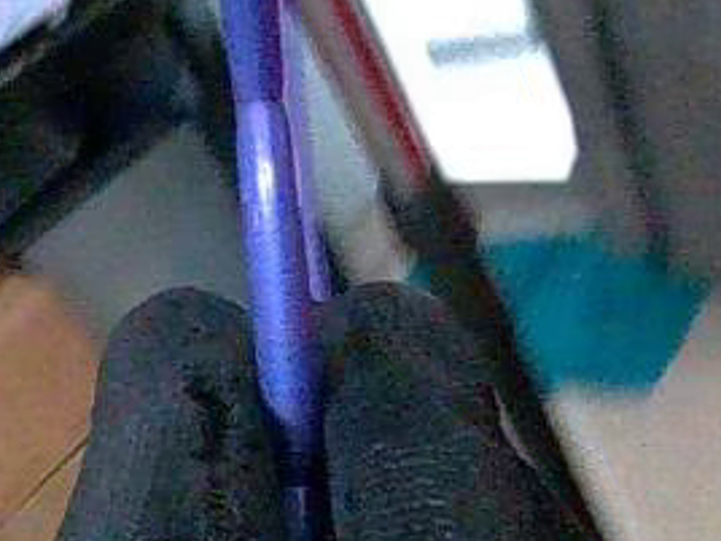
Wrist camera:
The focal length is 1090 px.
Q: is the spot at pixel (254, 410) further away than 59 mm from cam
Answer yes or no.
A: Yes
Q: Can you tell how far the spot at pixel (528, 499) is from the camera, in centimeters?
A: Looks like 7.0 cm.
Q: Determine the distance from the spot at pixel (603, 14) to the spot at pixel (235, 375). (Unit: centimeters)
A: About 118.1 cm.
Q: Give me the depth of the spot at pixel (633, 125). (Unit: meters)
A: 1.263 m from the camera.
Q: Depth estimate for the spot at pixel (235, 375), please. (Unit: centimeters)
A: Around 8.0 cm.
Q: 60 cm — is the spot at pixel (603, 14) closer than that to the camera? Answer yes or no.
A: No
